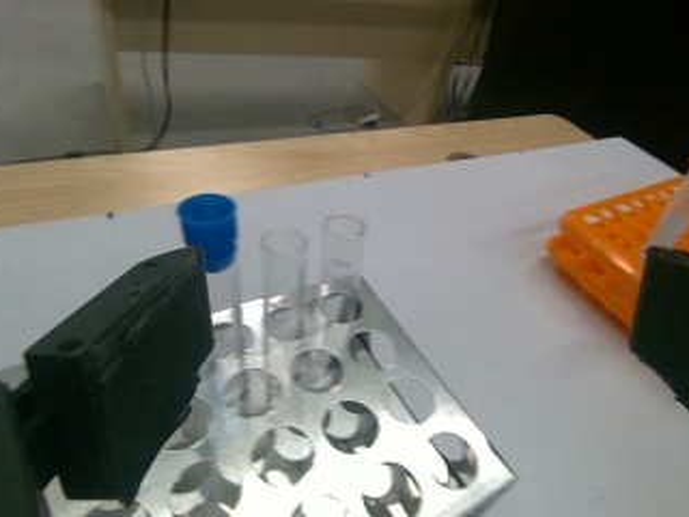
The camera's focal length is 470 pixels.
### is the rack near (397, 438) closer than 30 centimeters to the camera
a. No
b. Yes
b

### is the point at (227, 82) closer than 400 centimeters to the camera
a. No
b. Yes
b

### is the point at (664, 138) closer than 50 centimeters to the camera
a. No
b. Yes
a

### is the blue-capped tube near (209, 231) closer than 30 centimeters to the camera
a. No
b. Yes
b

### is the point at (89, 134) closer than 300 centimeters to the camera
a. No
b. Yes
b

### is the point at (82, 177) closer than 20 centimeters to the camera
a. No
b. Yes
a

